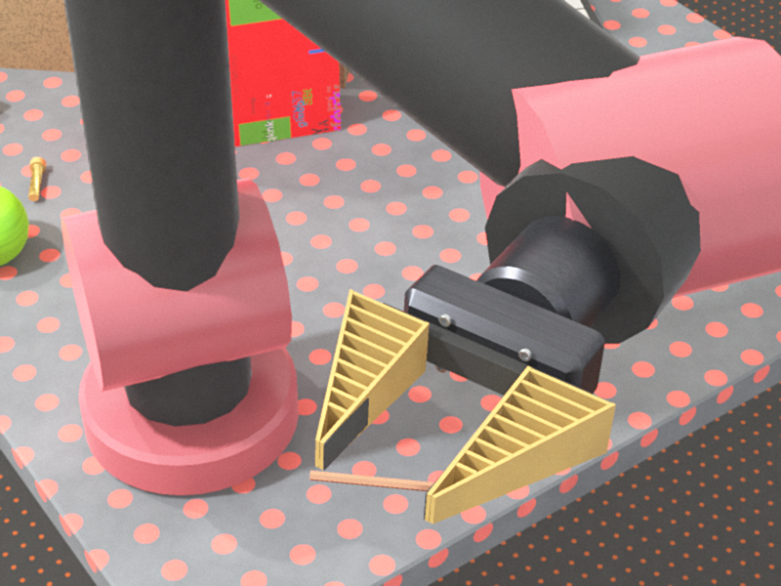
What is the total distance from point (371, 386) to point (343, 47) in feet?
0.61

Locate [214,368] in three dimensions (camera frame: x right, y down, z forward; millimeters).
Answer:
(-106, 46, 936)

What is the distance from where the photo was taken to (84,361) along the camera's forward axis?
1.05 meters

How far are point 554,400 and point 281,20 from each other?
2.237 feet

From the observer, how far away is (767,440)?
7.357 feet

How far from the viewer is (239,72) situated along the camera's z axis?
1192 millimetres

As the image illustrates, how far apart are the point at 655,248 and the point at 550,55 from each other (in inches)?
3.89

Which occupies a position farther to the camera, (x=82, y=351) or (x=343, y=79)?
(x=343, y=79)

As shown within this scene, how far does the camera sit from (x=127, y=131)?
31.53 inches

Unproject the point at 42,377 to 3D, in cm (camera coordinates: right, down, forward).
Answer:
(-23.4, 5.7, 104.0)

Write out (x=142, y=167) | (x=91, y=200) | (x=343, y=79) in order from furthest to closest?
(x=343, y=79) → (x=91, y=200) → (x=142, y=167)

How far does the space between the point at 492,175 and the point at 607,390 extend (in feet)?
1.27

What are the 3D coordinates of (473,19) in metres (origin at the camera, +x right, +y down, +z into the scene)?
(0.035, -0.114, 0.645)

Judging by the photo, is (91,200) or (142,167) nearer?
(142,167)

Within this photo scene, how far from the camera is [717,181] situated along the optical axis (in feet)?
2.06

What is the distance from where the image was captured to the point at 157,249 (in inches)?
33.81

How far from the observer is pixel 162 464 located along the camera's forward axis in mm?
939

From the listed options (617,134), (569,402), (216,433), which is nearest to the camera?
(569,402)

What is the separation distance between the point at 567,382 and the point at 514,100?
0.455 feet

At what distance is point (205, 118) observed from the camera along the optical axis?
810 millimetres

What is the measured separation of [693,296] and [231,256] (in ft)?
1.22

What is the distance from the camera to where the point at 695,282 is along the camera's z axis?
655mm
